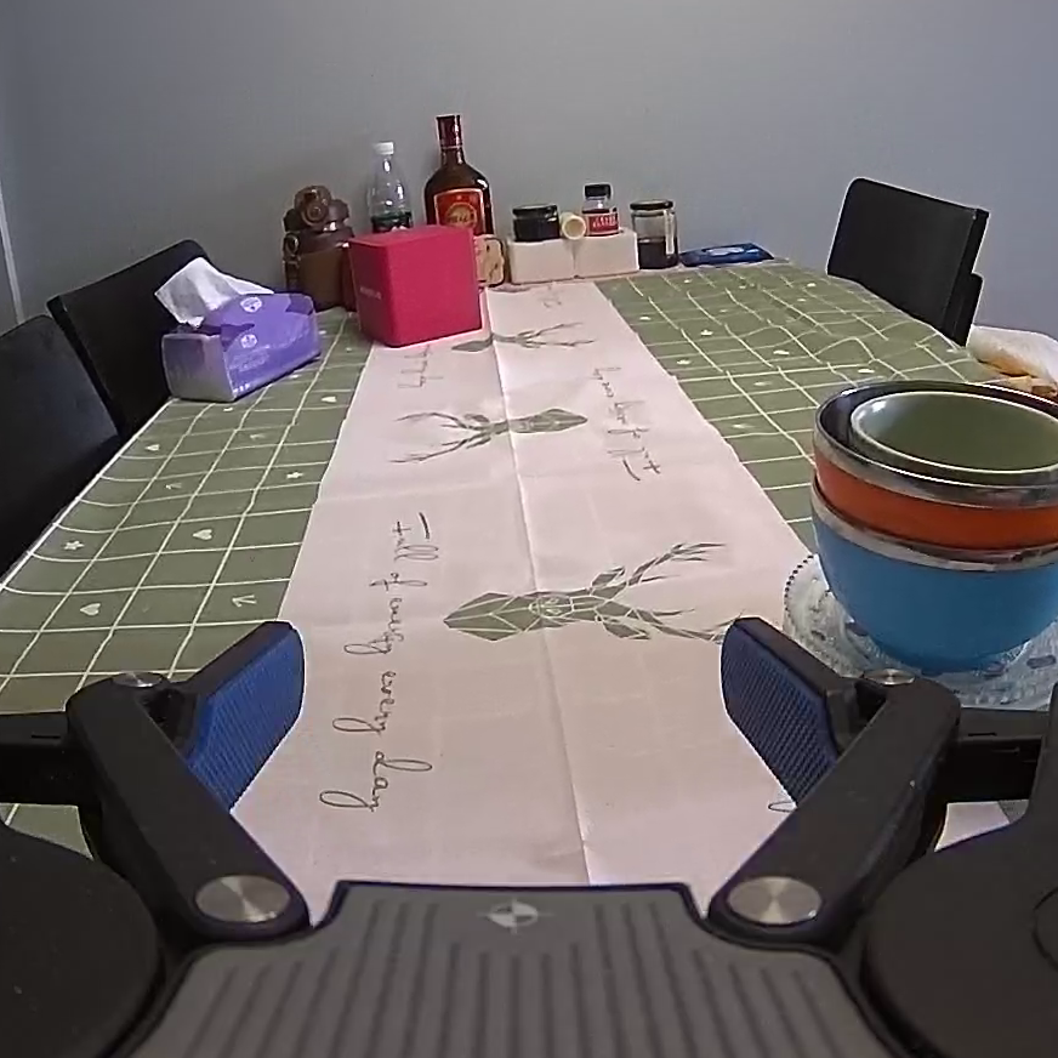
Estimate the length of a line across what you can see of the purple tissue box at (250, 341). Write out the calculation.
Real span ≈ 17.6 cm
Edge pixels: (167, 383), (312, 311)
Span in pixels = √((312 - 167)² + (383 - 311)²) = 162 px
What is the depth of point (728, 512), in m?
0.55
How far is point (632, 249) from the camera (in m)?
1.31
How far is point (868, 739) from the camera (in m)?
0.08
